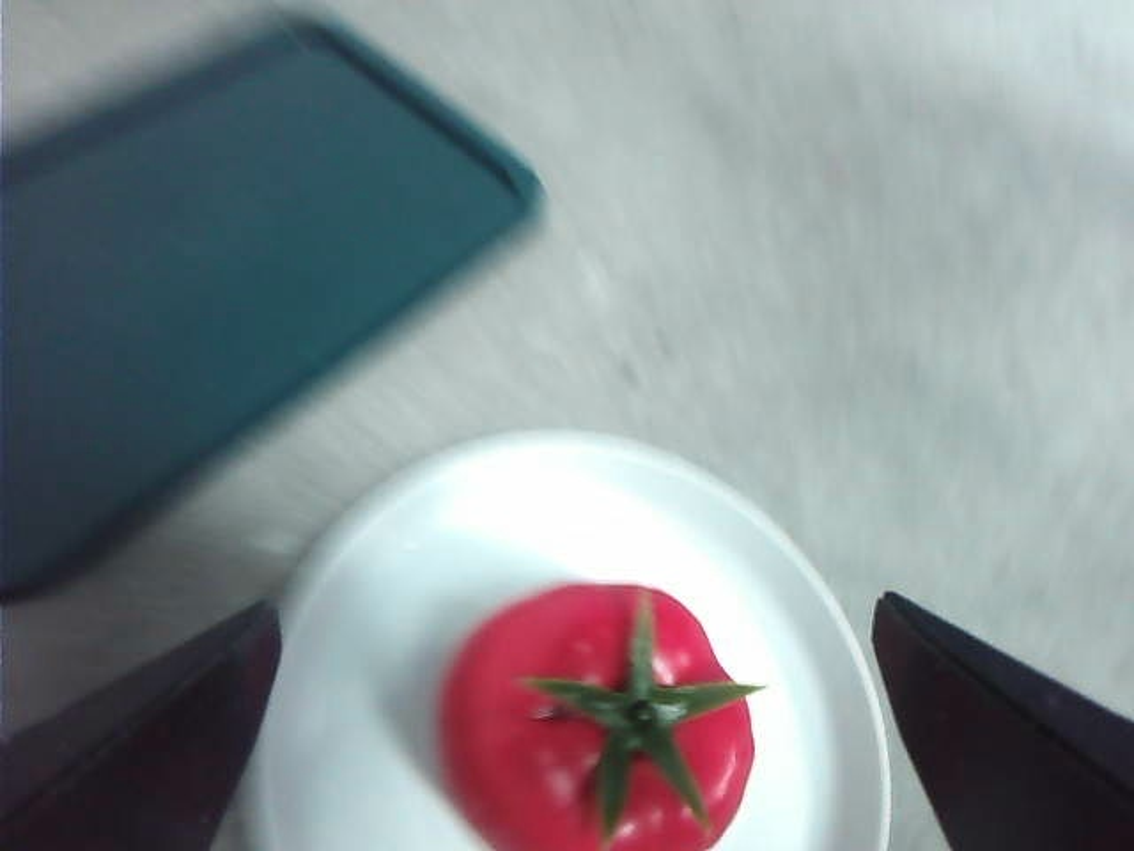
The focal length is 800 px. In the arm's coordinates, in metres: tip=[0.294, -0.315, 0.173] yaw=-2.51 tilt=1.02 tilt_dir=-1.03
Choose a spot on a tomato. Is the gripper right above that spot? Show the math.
Tomato: at (596, 726)
Spot straight below the gripper: (534, 767)
Offset right in the picture: about 0.015 m
Offset up in the picture: about 0.009 m
Picture right, in the arm's axes = (cos(yaw), sin(yaw)) = (cos(-2.51), sin(-2.51)) = (-0.807, -0.590)
Picture up, in the arm's axes = (-sin(yaw), cos(yaw)) = (0.590, -0.807)
Move = offset right * picture right + offset up * picture up = 0.015 * (-0.807, -0.590) + 0.009 * (0.590, -0.807) = (-0.007, -0.016) m
Goal = tip + move = (0.294, -0.315) + (-0.007, -0.016) = (0.287, -0.331) m
Distance to move = sqrt((-0.007)^2 + (-0.016)^2) = 0.017 m
Lined up (within 0.02 m)? 0.017 < 0.02, so yes
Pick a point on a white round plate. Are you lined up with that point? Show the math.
White round plate: at (509, 515)
Spot straight below the gripper: (534, 767)
Offset right in the picture: about -0.006 m
Offset up in the picture: about 0.096 m
Picture right, in the arm's axes = (cos(yaw), sin(yaw)) = (cos(-2.51), sin(-2.51)) = (-0.807, -0.590)
Picture up, in the arm's axes = (-sin(yaw), cos(yaw)) = (0.590, -0.807)
Move = offset right * picture right + offset up * picture up = -0.006 * (-0.807, -0.590) + 0.096 * (0.590, -0.807) = (0.061, -0.074) m
Goal = tip + move = (0.294, -0.315) + (0.061, -0.074) = (0.355, -0.389) m
Distance to move = sqrt(0.061^2 + (-0.074)^2) = 0.096 m
Lined up (within 0.02 m)? 0.096 >= 0.02, so no
